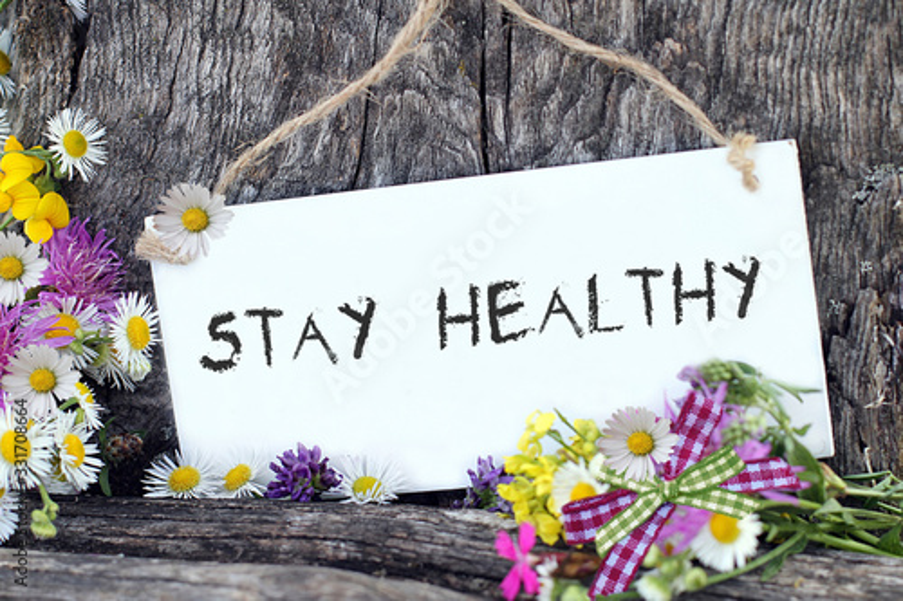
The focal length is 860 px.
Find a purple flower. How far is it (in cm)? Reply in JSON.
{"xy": [83, 266], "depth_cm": 26.7}
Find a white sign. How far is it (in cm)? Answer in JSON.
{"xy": [490, 309], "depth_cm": 27.0}
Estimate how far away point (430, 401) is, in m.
0.270
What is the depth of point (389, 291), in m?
0.271
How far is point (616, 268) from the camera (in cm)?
26.7
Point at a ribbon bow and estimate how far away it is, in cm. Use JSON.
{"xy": [660, 499], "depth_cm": 24.1}
